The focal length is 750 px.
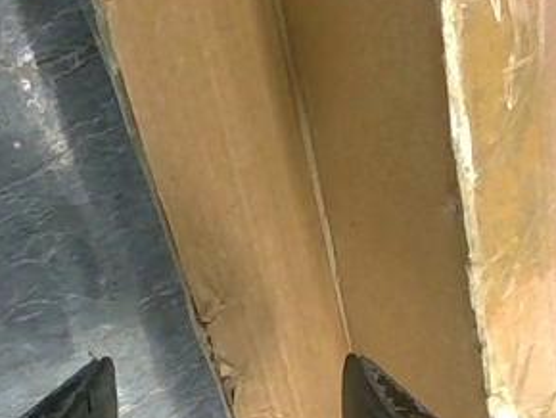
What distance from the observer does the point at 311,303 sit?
0.175 m

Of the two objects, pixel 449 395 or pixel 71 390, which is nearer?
pixel 71 390

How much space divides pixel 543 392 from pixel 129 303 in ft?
0.292

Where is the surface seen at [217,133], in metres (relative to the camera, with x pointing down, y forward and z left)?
(-0.015, 0.152, 0.012)

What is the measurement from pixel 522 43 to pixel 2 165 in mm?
94

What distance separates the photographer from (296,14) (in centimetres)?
14.7

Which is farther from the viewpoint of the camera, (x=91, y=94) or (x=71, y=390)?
(x=91, y=94)

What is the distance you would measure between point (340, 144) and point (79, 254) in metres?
0.057

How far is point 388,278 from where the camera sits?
0.158 meters

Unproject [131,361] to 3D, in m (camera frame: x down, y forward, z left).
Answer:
(0.034, 0.162, 0.032)

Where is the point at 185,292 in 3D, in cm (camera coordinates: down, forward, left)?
(1.8, 16.2, 2.0)

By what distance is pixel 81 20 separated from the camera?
0.460 ft

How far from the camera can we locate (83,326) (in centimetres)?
15.4

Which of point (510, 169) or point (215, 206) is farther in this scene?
point (215, 206)

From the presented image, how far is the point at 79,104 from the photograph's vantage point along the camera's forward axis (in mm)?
143

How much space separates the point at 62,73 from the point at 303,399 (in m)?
0.095

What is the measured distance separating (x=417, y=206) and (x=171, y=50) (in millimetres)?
54

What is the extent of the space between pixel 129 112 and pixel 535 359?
95mm

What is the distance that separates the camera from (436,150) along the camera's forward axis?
0.132m

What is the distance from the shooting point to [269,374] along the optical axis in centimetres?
17.4

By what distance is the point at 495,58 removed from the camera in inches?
4.99
